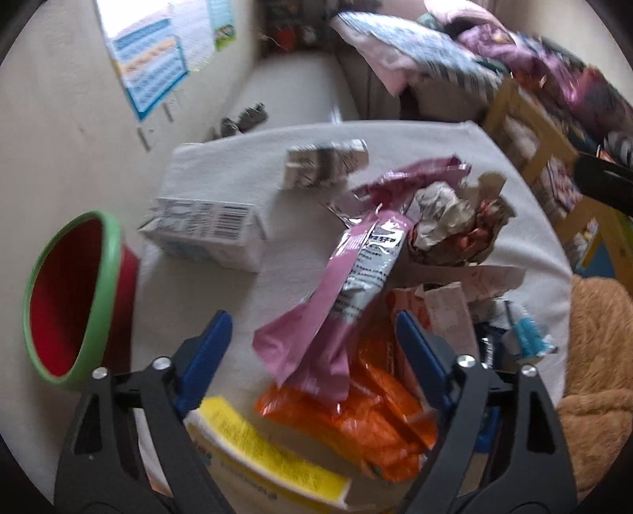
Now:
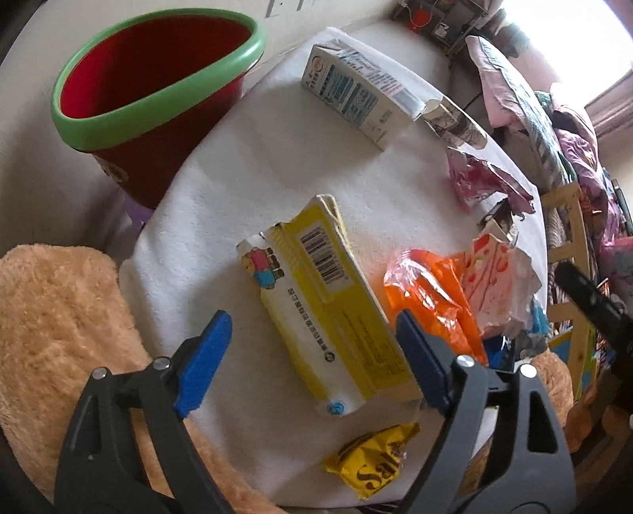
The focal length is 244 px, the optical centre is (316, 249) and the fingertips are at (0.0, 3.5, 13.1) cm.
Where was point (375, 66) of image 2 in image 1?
[191, 206]
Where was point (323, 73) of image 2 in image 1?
[164, 244]
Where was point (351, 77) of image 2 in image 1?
[175, 240]
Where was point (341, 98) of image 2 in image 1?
[190, 255]
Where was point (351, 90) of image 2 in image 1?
[186, 248]
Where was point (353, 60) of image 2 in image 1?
[167, 219]
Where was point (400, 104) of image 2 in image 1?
[223, 238]
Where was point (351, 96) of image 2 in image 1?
[191, 251]
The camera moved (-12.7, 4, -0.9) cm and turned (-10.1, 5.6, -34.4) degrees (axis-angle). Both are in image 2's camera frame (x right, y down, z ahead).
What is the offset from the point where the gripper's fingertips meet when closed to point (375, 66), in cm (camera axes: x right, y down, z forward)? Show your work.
Same point in image 1: (191, 206)
Lens distortion: too large to triangulate
Depth: about 16.8 cm
Right of the camera: about 5.3 cm
Down from the camera: about -16.4 cm
Offset = (right, down, depth) - fingertips = (5.3, -16.4, 16.8) - (0.0, 3.5, 13.1) = (5.3, -19.9, 3.7) cm
Is that point where the fingertips would close? no
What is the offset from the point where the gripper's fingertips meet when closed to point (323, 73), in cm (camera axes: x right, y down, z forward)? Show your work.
Same point in image 1: (164, 244)
Lens distortion: too large to triangulate
Depth: about 17.7 cm
Right of the camera: about 0.7 cm
Down from the camera: about -15.8 cm
Offset = (right, down, depth) - fingertips = (0.7, -15.8, 17.7) - (0.0, 3.5, 13.1) = (0.7, -19.3, 4.6) cm
Is that point where the fingertips would close? no
